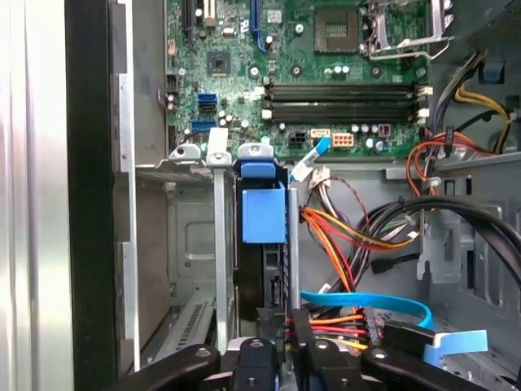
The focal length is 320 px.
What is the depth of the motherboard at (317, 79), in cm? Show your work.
Physical size ≈ 24.0 cm
Endpoints: (167, 79), (426, 79)
Size in pixels = 426 − 167 = 259 px
Depth = focal length × physical size / size in pixels = 320 × 24.0 / 259 = 29.7 cm
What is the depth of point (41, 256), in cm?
30.9
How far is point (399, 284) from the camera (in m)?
0.317
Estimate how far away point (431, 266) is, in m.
0.260
